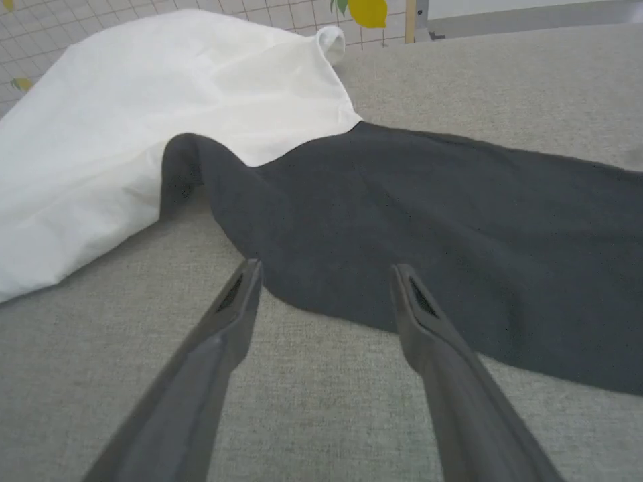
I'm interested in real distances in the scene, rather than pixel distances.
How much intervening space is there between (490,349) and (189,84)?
0.255 m

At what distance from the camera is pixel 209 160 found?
0.607 ft

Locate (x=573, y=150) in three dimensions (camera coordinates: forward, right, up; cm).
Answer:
(19.1, 14.5, 5.2)

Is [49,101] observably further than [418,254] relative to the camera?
Yes

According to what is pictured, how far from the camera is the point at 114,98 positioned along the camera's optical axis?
23.3 centimetres

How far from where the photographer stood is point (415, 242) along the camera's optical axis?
0.576ft

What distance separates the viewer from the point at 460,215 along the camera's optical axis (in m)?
0.180

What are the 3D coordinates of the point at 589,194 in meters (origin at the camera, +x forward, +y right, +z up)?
(0.176, 0.143, 0.025)

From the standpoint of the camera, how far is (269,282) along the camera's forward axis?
17.0 centimetres

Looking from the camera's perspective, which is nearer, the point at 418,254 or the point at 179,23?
the point at 418,254

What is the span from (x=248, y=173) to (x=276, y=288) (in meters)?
0.074

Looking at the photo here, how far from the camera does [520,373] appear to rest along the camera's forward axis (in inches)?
5.54

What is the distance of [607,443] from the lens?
121mm

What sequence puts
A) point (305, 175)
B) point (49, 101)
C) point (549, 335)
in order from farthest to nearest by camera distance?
point (49, 101) → point (305, 175) → point (549, 335)

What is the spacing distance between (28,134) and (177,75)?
0.377 ft

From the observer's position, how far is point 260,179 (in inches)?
7.84

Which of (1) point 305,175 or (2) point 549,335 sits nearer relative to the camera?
(2) point 549,335

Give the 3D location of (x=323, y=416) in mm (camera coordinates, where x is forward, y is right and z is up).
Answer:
(134, 1, -71)

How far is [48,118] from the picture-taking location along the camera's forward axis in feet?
0.751

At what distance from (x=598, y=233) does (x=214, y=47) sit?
0.912 ft

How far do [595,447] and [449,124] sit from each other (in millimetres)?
182

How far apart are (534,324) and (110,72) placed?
31.2 cm

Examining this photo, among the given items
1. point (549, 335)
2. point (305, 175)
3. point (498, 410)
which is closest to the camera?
point (498, 410)
